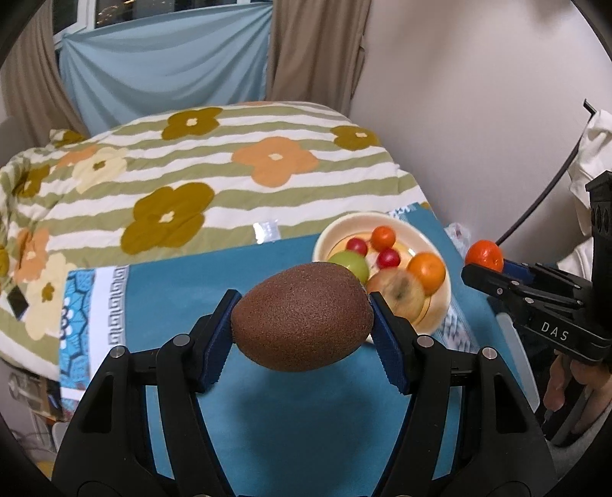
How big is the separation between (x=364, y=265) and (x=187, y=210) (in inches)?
19.73

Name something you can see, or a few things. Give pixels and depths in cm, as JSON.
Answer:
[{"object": "bowl", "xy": [440, 301], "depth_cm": 27.4}, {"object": "kiwi", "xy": [302, 317], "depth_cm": 8.4}, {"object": "blue cloth", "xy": [184, 283], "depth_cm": 26.9}]

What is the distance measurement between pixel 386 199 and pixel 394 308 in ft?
1.775

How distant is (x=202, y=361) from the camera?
6.4 cm

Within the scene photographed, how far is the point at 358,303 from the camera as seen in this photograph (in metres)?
0.094

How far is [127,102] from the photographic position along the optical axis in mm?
920

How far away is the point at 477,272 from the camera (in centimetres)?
13.9

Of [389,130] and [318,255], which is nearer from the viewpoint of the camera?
[318,255]

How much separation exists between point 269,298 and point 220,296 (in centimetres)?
20.6

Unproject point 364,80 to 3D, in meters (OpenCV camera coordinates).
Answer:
(0.342, -0.873, 1.099)

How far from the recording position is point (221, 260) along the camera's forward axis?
0.991 ft

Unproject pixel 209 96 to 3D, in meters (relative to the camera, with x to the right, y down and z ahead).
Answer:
(-0.570, -0.827, 1.164)

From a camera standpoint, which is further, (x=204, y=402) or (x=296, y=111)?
(x=296, y=111)

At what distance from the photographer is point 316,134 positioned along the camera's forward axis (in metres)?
0.913

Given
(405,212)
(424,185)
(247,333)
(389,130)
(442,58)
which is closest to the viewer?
(247,333)

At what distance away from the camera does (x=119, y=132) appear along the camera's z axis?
759mm

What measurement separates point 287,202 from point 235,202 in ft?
0.482

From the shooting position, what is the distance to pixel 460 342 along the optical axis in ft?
0.848
